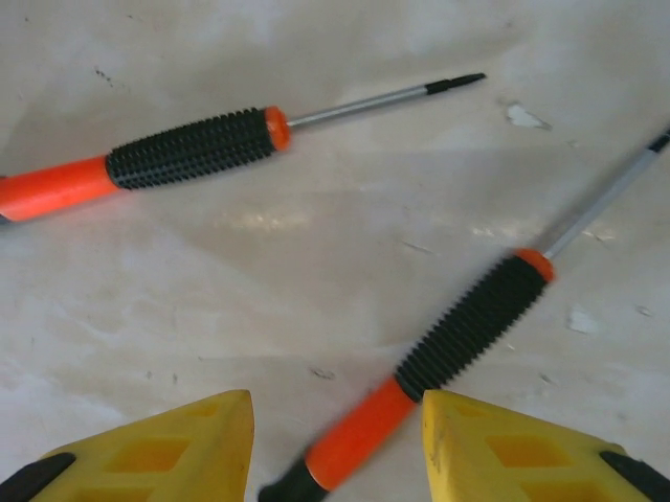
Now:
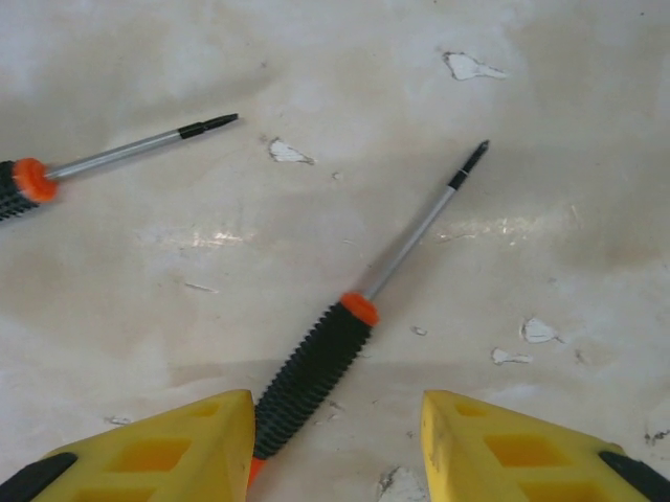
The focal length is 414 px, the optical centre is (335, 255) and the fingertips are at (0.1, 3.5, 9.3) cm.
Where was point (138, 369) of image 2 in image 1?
[348, 325]
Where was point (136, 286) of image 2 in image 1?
[355, 242]
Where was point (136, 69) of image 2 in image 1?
[376, 23]
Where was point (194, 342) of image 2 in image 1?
[407, 303]
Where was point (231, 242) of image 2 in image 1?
[458, 204]
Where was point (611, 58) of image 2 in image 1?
out of view
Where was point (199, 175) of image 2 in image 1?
[432, 134]
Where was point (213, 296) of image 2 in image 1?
[432, 258]
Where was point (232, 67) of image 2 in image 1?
[476, 25]
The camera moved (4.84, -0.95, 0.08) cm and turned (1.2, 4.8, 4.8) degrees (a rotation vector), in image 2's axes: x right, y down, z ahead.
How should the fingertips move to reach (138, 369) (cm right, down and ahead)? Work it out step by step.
Same point in image 1: (348, 325)
Lens distortion: small
Corrected for the turn = (348, 325) rotated by (-1.2, -4.8, -4.8) degrees = (320, 334)
Parallax in x = 320 − 138 = 182 px
Pixels from centre = 320 − 335 = -15 px
Depth = (focal length × move right − pixels from centre × move ahead) / parallax = (414 × 4.84 − (-15) × 0.08) / 182 = (2003.76 − (-1.2)) / 182 = 2004.96 / 182 = 11.0 cm
Right of the camera = (x − centre x) × depth / focal length = (138 − 335) × 11.0 / 414 = -5.2 cm
Down from the camera = (y − centre y) × depth / focal length = (369 − 255) × 11.0 / 414 = 3.0 cm
From the fingertips = (right, down, depth) − fingertips = (-5.2, 3.0, 11.0) − (0.1, 3.5, 9.3) = (-5.3, -0.5, 1.7) cm
If I closed now, would that point be between the fingertips? no
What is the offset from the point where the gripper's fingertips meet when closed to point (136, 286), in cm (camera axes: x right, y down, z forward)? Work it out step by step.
Same point in image 1: (355, 242)
Lens distortion: small
Corrected for the turn = (355, 242) rotated by (-1.2, -4.8, -4.8) degrees = (320, 250)
Parallax in x = 320 − 136 = 184 px
Pixels from centre = 320 − 335 = -15 px
Depth = (focal length × move right − pixels from centre × move ahead) / parallax = (414 × 4.84 − (-15) × 0.08) / 184 = (2003.76 − (-1.2)) / 184 = 2004.96 / 184 = 10.9 cm
Right of the camera = (x − centre x) × depth / focal length = (136 − 335) × 10.9 / 414 = -5.2 cm
Down from the camera = (y − centre y) × depth / focal length = (286 − 255) × 10.9 / 414 = 0.8 cm
From the fingertips = (right, down, depth) − fingertips = (-5.2, 0.8, 10.9) − (0.1, 3.5, 9.3) = (-5.3, -2.7, 1.6) cm
If I closed now, would that point be between the fingertips? no
